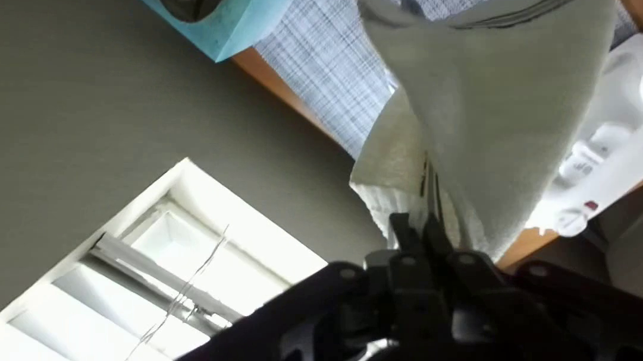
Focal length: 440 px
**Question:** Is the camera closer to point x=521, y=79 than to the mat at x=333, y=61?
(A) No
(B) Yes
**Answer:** B

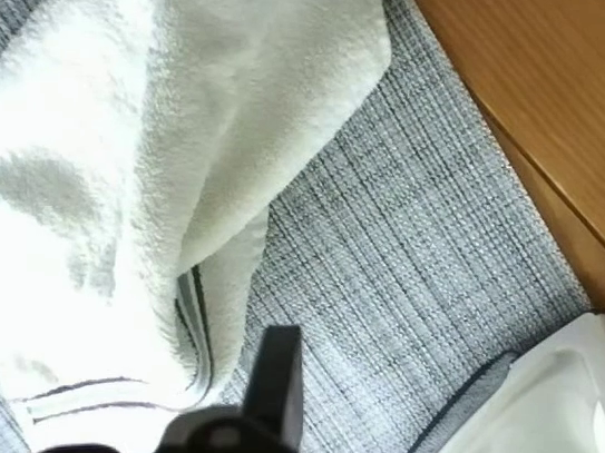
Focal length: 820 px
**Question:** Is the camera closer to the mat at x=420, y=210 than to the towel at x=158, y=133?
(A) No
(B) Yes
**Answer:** A

